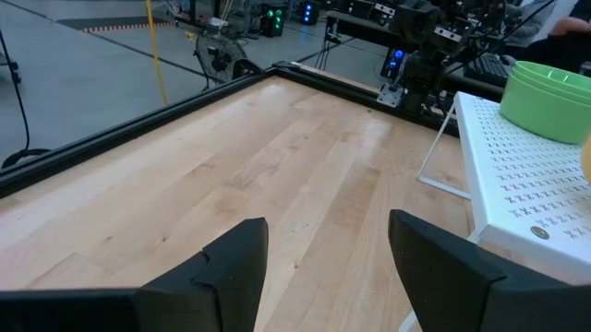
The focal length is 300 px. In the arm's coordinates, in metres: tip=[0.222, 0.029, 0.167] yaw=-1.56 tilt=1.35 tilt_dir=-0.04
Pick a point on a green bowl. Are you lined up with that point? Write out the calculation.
Green bowl: pixel (550, 115)
Where the gripper would land, going straight down: below the picture
Error right in the picture ≈ 0.275 m
Error up in the picture ≈ 0.230 m
Picture right, in the arm's axes = (cos(yaw), sin(yaw)) = (cos(-1.56), sin(-1.56)) = (0.011, -1.000)
Picture up, in the arm's axes = (-sin(yaw), cos(yaw)) = (1.000, 0.011)
Move = error right · picture right + error up · picture up = 0.275 · (0.011, -1.000) + 0.230 · (1.000, 0.011) = (0.233, -0.272) m
Target = tip + move = (0.222, 0.029) + (0.233, -0.272) = (0.455, -0.243) m
Distance to move = √(0.233² + (-0.272)²) = 0.358 m
Lined up (within 0.02 m)? 0.358 ≥ 0.02, so no
